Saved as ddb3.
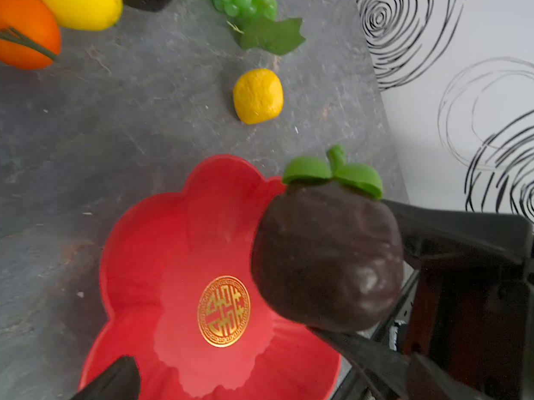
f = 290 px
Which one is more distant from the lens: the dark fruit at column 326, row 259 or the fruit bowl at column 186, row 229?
the fruit bowl
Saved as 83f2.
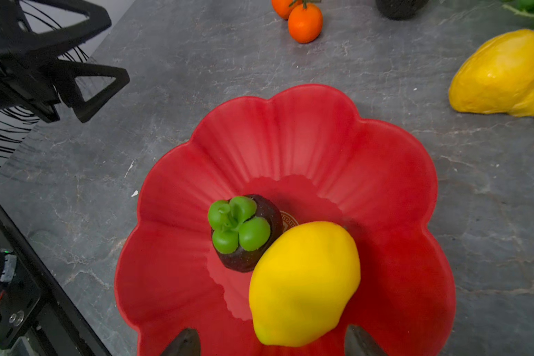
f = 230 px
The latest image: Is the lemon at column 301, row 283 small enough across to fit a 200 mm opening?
yes
